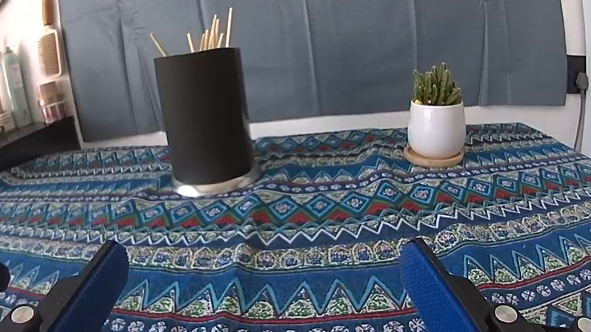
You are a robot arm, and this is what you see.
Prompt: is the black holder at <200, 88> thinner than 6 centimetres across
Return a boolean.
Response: False

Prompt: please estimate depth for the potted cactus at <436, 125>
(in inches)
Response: 14 inches.

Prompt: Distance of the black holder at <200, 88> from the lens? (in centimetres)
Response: 37 centimetres.

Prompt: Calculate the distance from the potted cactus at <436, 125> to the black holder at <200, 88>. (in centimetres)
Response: 28 centimetres.

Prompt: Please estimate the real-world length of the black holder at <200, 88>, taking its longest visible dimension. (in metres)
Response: 0.15 metres.

